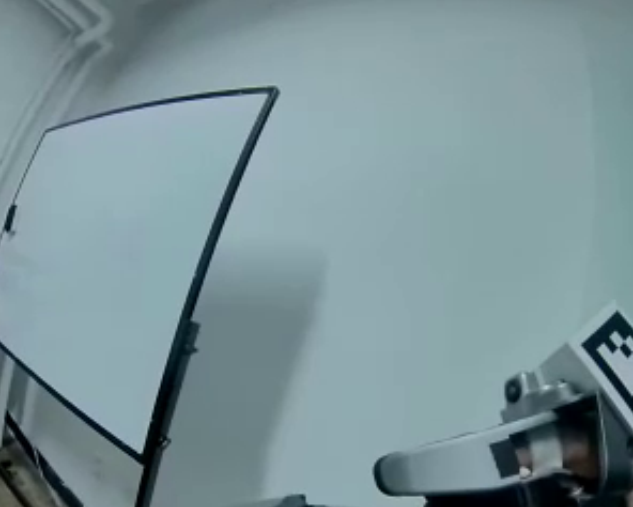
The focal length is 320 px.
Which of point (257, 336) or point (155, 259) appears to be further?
point (257, 336)

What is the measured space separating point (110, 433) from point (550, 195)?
1.289 metres

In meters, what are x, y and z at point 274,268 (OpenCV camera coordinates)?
(-0.137, 0.047, 1.068)

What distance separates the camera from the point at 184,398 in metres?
1.010

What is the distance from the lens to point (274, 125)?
134.0 cm

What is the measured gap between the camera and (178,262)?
26.78 inches

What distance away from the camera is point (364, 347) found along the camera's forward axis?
2.825 ft

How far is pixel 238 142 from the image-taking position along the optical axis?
75.8cm

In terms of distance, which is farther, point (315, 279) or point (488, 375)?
point (315, 279)

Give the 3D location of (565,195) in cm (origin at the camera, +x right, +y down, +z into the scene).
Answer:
(68.0, -19.5, 79.7)

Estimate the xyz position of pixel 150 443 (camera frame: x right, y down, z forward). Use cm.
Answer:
(-34.1, 36.7, 52.6)

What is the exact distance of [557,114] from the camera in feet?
2.966

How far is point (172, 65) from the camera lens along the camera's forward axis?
78.16 inches

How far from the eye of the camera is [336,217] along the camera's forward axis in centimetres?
105.5

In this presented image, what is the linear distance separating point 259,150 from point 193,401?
988 millimetres

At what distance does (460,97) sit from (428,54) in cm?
27.6

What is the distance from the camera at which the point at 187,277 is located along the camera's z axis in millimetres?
656

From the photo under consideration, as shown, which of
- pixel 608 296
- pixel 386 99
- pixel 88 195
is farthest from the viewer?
pixel 386 99

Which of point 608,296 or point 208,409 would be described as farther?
point 208,409

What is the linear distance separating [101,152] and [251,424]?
1.014m

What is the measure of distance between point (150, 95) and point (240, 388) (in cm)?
196.9

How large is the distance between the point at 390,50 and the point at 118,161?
109.9 cm

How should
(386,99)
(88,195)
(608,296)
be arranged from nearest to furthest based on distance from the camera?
(608,296) → (88,195) → (386,99)
